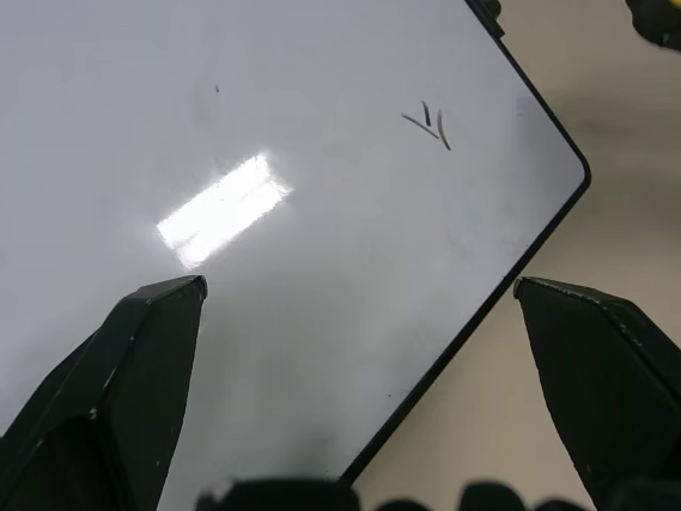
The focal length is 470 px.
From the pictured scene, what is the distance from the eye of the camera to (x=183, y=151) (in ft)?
0.506

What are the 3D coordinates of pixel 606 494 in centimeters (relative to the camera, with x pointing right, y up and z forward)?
(4.2, -3.8, 7.5)

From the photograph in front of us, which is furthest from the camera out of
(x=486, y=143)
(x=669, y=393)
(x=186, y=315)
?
(x=486, y=143)

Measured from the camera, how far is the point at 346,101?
0.639 feet

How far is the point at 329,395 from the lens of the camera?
15.5 centimetres

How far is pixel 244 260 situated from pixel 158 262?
1.07 inches

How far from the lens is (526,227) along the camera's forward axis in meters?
0.226

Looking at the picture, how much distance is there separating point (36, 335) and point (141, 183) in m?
0.053

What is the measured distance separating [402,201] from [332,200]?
0.033 meters

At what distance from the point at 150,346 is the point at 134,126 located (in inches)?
4.02

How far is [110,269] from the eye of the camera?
0.133 m

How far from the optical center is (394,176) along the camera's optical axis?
197 millimetres

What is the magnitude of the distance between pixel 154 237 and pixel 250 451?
0.070 metres

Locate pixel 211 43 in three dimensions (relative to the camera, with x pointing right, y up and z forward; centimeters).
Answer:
(-4.7, 7.8, 17.0)

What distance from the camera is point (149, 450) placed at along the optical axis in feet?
0.230

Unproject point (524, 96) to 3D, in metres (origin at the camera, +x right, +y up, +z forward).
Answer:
(0.100, 0.087, 0.258)

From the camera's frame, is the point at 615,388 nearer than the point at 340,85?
Yes

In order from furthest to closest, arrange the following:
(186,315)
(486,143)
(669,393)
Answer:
1. (486,143)
2. (186,315)
3. (669,393)

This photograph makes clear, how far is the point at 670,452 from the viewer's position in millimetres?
63

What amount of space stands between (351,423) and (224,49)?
14.1cm

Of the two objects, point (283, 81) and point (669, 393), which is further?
point (283, 81)

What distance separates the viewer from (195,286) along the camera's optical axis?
0.098m

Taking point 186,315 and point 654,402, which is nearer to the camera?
point 654,402
